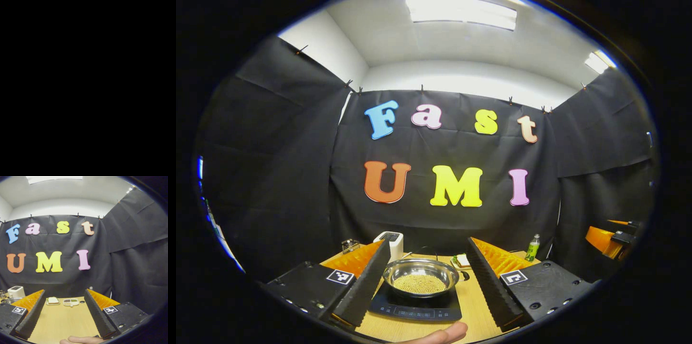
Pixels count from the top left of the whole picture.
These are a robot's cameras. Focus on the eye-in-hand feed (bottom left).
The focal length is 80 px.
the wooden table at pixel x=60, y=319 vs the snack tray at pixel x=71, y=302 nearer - The wooden table.
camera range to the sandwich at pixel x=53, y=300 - 64.9 cm.
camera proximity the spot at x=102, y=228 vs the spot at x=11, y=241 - The spot at x=11, y=241.
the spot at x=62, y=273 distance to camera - 97.6 cm.
